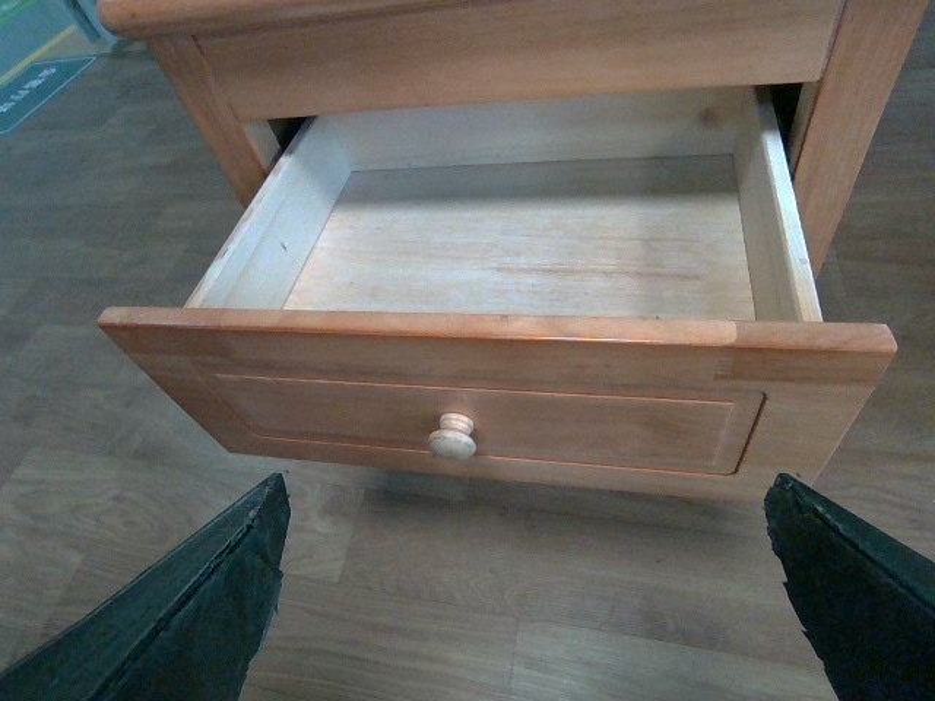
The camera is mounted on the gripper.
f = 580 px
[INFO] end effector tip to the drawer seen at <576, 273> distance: 33.2 centimeters
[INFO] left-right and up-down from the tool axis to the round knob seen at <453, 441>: Left by 1.6 centimeters; down by 11.7 centimeters
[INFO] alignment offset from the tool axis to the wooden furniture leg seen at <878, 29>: Right by 20.3 centimeters; up by 6.7 centimeters
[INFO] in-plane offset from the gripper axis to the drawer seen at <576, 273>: Right by 6.8 centimeters; down by 8.6 centimeters
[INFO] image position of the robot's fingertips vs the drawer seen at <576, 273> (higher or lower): Lower
